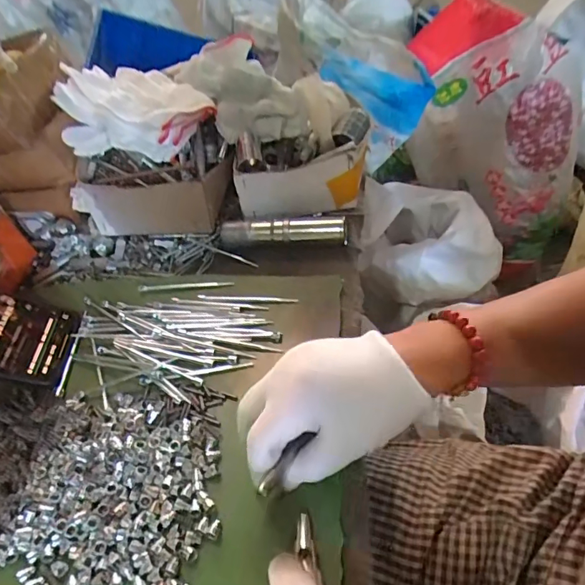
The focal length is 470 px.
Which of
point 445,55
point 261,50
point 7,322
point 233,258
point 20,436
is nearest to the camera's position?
point 20,436

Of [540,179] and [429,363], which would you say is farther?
[540,179]

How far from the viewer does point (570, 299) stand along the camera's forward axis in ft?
1.119

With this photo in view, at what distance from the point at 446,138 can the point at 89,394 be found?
913 millimetres

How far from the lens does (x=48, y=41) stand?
0.470 m

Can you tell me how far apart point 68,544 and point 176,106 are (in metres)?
0.359

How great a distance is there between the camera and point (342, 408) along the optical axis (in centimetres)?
27.1

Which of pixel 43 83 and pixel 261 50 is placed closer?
pixel 43 83

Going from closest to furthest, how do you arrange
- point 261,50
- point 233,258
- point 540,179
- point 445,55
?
point 233,258
point 445,55
point 540,179
point 261,50

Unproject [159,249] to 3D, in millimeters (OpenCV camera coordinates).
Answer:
(-135, -44, 474)

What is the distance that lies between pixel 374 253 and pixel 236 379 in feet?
1.912

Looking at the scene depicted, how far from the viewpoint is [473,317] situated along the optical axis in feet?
0.983

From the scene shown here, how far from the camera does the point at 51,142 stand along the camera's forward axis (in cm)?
45.4

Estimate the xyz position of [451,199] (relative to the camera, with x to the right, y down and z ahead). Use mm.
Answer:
(310, -181, 908)

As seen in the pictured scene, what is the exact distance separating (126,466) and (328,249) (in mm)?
250

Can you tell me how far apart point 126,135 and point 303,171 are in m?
0.177

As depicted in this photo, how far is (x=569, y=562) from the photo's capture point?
312 mm

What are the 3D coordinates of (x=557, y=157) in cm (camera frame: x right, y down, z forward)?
(54.4, -27.8, 95.7)

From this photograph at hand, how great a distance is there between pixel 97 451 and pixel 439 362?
0.239m

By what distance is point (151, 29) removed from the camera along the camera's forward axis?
107.4 cm

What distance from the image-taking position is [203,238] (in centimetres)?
47.6

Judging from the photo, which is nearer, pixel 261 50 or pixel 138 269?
pixel 138 269

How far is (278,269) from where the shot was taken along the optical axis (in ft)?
1.438
